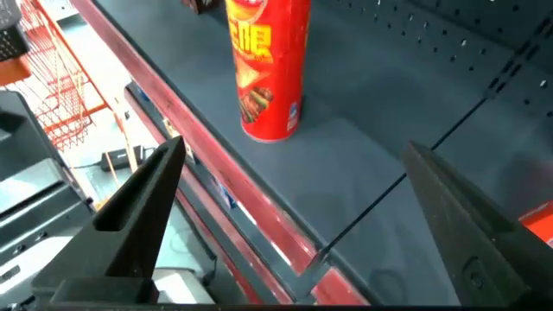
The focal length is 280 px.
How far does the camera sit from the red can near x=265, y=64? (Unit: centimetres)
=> Approximately 22.4 cm.
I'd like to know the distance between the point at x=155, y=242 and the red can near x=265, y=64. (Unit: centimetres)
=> 16.9 cm
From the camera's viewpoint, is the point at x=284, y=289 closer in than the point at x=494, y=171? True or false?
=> false
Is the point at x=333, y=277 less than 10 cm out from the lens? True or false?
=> false
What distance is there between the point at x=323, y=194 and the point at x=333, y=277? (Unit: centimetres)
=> roughly 7.6 cm
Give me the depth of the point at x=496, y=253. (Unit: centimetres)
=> Around 7.0 cm.
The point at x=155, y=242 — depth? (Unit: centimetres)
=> Depth: 9.1 cm.
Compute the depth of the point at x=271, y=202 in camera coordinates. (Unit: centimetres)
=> It's roughly 27.7 cm from the lens.
